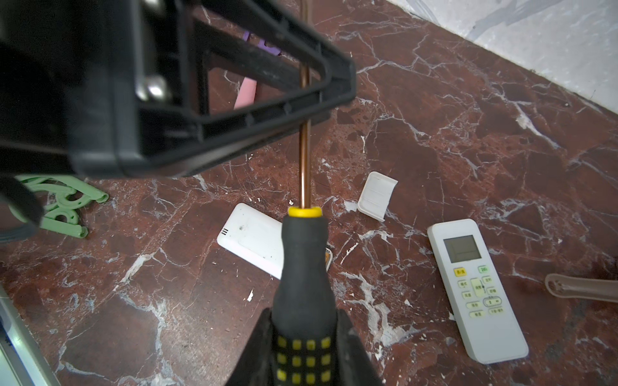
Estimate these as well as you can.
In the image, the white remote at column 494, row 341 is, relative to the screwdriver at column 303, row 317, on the right.
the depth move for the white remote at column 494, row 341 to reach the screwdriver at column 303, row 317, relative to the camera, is closer
